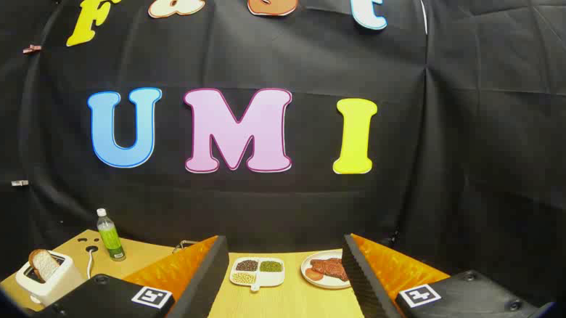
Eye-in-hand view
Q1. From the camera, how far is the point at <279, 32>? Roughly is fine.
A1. Around 73 cm.

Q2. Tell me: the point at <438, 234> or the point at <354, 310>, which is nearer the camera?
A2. The point at <354, 310>.

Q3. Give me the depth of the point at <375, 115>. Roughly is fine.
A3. Around 82 cm.

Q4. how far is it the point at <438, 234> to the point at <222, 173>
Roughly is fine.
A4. Around 87 cm.

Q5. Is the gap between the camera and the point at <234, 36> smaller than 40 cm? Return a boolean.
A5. False

